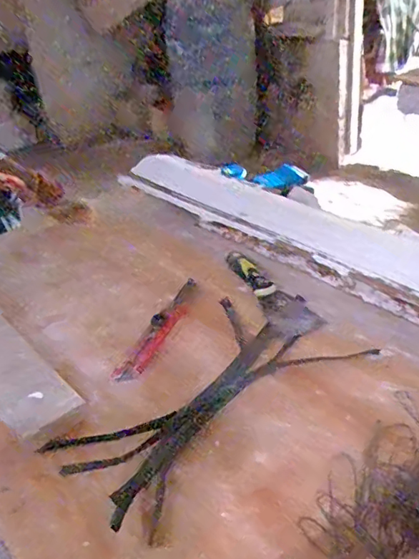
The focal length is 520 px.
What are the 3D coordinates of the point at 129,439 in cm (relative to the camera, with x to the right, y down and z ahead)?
(-7.6, 15.1, 49.3)

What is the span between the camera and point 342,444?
46.3 centimetres

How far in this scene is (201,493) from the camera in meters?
0.441

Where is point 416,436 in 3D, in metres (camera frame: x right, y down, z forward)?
(0.187, 0.141, 0.455)

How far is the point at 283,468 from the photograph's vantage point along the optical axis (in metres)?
0.455

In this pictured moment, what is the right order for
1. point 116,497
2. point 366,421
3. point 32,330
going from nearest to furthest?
1. point 116,497
2. point 366,421
3. point 32,330

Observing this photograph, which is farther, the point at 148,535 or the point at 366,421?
the point at 366,421

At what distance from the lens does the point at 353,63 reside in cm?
257.3

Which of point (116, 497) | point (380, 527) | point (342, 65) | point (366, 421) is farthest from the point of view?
point (342, 65)

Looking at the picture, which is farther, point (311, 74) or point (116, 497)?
point (311, 74)

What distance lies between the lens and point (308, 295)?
65.1 centimetres

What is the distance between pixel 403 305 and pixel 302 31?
95.45 inches

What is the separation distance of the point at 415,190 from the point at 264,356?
7.255 feet

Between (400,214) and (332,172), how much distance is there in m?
0.564

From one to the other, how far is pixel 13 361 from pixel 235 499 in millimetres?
369

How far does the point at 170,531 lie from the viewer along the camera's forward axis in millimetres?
415

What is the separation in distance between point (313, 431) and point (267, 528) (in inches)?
4.10

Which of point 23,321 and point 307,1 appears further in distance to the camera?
point 307,1

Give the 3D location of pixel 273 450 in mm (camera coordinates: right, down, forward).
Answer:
(59, 157, 471)

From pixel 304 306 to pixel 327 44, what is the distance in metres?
2.321

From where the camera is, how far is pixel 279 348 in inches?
23.28

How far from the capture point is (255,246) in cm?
73.7

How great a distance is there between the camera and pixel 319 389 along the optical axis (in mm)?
531
